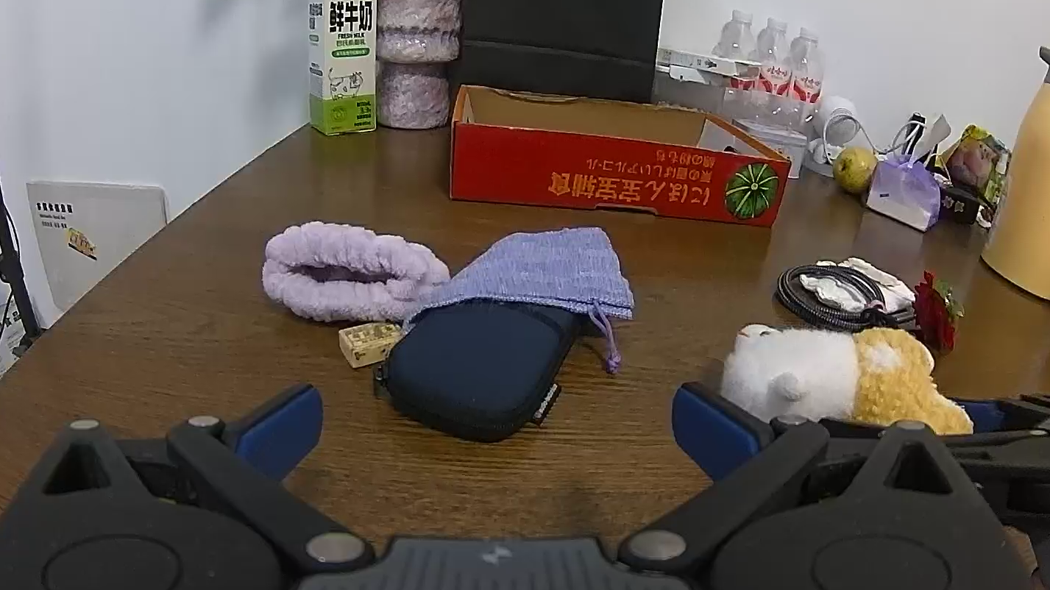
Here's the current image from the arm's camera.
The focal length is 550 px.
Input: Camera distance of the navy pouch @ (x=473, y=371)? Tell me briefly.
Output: From the viewpoint of this photo, the navy pouch @ (x=473, y=371) is 23.4cm away.
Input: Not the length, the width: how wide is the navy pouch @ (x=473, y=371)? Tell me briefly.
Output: Edge to edge, the navy pouch @ (x=473, y=371) spans 7.3cm.
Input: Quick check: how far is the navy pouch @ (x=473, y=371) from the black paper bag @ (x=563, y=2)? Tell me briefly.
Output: The navy pouch @ (x=473, y=371) and the black paper bag @ (x=563, y=2) sit about 56.3cm from each other.
